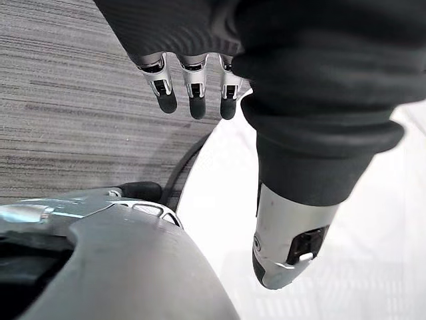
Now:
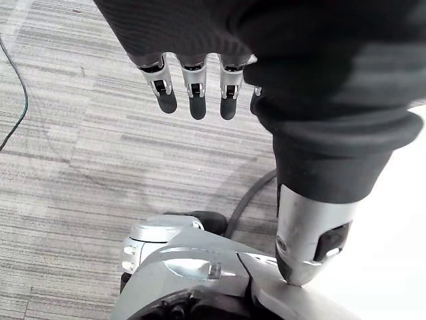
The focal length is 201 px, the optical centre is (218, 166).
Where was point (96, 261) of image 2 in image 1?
hidden
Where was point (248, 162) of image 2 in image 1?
[181, 128]
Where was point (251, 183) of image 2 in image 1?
[185, 150]
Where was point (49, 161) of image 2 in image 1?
out of view
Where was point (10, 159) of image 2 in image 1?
out of view
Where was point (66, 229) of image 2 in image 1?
out of view
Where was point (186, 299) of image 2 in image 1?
on the gripper
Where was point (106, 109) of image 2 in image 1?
[3, 73]
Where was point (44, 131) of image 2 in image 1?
out of view
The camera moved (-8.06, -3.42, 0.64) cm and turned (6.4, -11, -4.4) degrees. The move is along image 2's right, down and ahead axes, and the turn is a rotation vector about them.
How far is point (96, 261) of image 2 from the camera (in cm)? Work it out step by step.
Match in image 1: hidden, so can't triangulate
Depth by eye ≈ 51.9 cm
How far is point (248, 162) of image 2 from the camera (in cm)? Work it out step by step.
Match in image 1: (181, 128)
Lens distortion: small
Corrected for the turn = (181, 128) rotated by (-6.4, 11, 4.4) degrees = (222, 150)
Disparity in x = 222 - 248 = -26 px
Pixels from centre = 222 - 218 = 4 px
Depth = (focal length * move right - pixels from centre * move ahead) / disparity = (201 * (-8.06) - 4 * 0.64) / (-26) = (-1620.06 - 2.56) / (-26) = -1622.62 / (-26) = 62.4 cm
